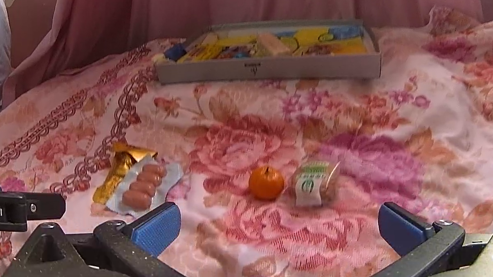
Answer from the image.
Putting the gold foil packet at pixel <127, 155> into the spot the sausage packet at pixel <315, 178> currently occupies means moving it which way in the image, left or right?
Right

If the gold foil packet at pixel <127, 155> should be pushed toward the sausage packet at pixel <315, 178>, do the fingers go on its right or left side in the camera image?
Left

